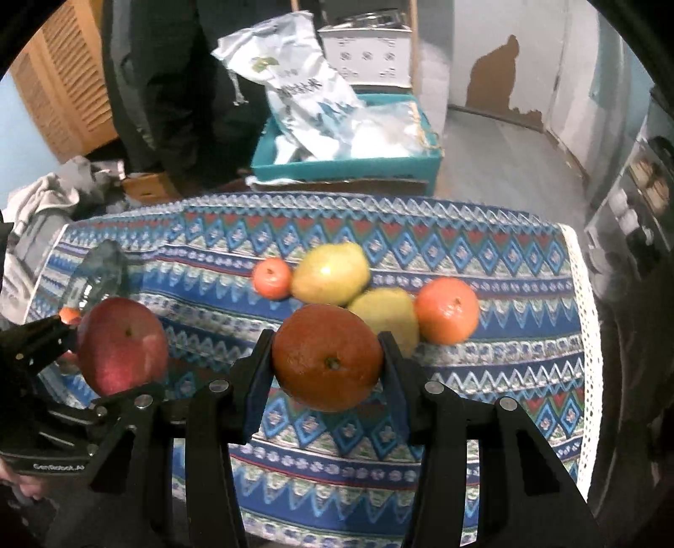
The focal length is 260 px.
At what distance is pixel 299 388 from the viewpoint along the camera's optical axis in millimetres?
90

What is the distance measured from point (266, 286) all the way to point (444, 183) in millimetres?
858

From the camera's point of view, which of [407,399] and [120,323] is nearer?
[407,399]

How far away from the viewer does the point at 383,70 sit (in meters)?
0.490

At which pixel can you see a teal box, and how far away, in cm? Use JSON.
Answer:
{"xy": [350, 169], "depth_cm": 42.8}

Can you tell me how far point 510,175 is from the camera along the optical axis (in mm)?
853

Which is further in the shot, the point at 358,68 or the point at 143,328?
the point at 358,68

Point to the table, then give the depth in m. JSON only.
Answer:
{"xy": [520, 358], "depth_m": 0.212}

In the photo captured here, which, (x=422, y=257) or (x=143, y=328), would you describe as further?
(x=422, y=257)

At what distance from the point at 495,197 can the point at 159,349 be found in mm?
1052

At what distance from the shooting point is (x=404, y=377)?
8.0 cm

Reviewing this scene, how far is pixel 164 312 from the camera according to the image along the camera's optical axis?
0.910 feet

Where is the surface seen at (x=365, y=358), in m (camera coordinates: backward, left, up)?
(-0.092, -0.015, -0.032)

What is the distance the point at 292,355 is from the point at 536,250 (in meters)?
0.335

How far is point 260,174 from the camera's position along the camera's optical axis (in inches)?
17.79

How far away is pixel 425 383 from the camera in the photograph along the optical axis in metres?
0.075

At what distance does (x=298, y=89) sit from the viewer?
41.6 cm

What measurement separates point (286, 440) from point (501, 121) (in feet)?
5.770

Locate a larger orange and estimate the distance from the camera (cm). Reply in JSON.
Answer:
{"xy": [447, 310], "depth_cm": 20.9}

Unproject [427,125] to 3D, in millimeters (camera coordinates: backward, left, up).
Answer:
(-440, -207, 300)
